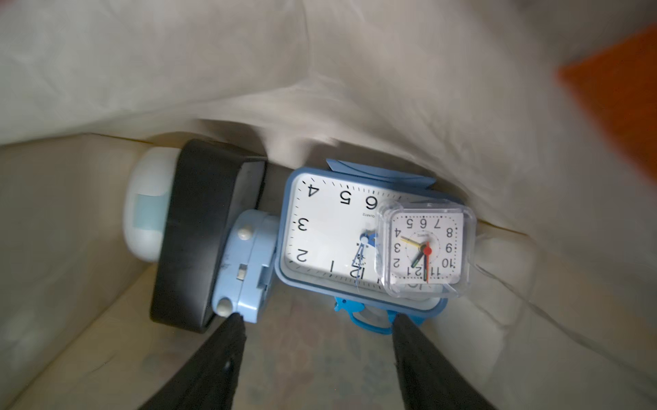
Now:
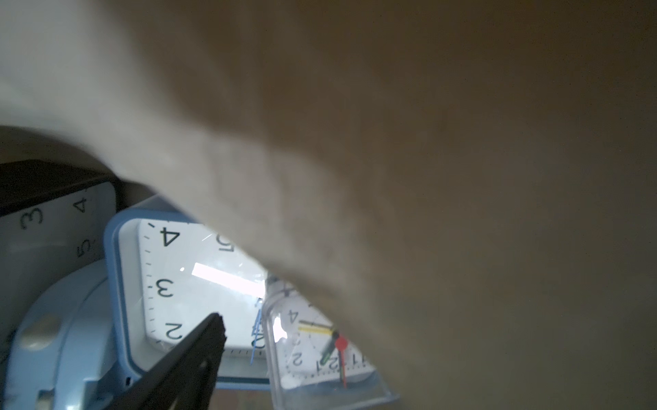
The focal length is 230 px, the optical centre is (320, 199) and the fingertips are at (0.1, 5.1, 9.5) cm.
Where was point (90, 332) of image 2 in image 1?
[267, 238]
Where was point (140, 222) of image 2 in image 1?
[300, 178]
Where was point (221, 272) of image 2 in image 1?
[338, 218]
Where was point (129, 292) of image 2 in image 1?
[286, 221]
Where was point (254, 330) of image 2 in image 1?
[353, 263]
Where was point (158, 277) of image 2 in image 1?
[300, 216]
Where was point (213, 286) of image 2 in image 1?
[331, 226]
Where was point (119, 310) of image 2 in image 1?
[282, 230]
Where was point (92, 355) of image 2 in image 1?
[267, 252]
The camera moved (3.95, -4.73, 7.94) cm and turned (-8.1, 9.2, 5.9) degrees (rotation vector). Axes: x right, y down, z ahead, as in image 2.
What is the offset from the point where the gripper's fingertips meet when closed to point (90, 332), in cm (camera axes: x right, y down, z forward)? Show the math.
Match in image 1: (267, 238)
Lens distortion: small
With the camera's turn undone = (267, 238) rotated by (8.1, -9.2, -5.9) degrees = (230, 214)
Shift in x = 230 − 90 = 140 px
Pixels from centre = 230 − 320 = -90 px
Depth = (focal length × move right − pixels from centre × move ahead) ÷ shift = (230 × 3.95 − (-90) × 7.94) ÷ 140 = (908.5 − (-714.6)) ÷ 140 = 1623.1 ÷ 140 = 11.6 cm
Right of the camera ≈ -11.6 cm
Down from the camera ≈ 6.3 cm
From the fingertips = (right, down, depth) − fingertips = (-11.6, 6.3, 11.6) − (0.1, 5.1, 9.5) = (-11.7, 1.2, 2.1) cm
Between the fingers? no
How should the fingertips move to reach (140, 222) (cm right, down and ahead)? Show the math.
Match in image 1: (300, 178)
Lens distortion: small
With the camera's turn undone = (300, 178) rotated by (8.1, -9.2, -5.9) degrees = (257, 148)
Shift in x = 257 − 140 = 117 px
Pixels from centre = 257 − 320 = -63 px
Depth = (focal length × move right − pixels from centre × move ahead) ÷ shift = (230 × 3.95 − (-63) × 7.94) ÷ 117 = (908.5 − (-500.22)) ÷ 117 = 1408.72 ÷ 117 = 12.0 cm
Right of the camera = (x − centre x) × depth ÷ focal length = (140 − 320) × 12.0 ÷ 230 = -9.4 cm
Down from the camera = (y − centre y) × depth ÷ focal length = (222 − 199) × 12.0 ÷ 230 = 1.2 cm
From the fingertips = (right, down, depth) − fingertips = (-9.4, 1.2, 12.0) − (0.1, 5.1, 9.5) = (-9.5, -3.9, 2.5) cm
Between the fingers? no
